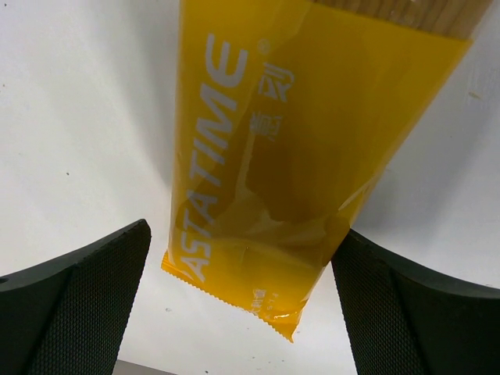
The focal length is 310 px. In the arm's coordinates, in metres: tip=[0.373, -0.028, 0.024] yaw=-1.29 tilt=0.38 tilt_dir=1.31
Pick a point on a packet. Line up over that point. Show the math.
Packet: at (302, 94)
Spot straight below the gripper: (237, 224)
Offset right in the picture ≈ 0.026 m
Offset up in the picture ≈ 0.073 m
Picture right, in the arm's axes = (cos(yaw), sin(yaw)) = (cos(-1.29), sin(-1.29)) = (0.277, -0.961)
Picture up, in the arm's axes = (-sin(yaw), cos(yaw)) = (0.961, 0.277)
Move = offset right * picture right + offset up * picture up = 0.026 * (0.277, -0.961) + 0.073 * (0.961, 0.277) = (0.077, -0.005) m
Goal = tip + move = (0.373, -0.028) + (0.077, -0.005) = (0.450, -0.033) m
Length of the move = sqrt(0.077^2 + (-0.005)^2) = 0.077 m
Lined up already (within 0.02 m)? 0.077 >= 0.02, so no
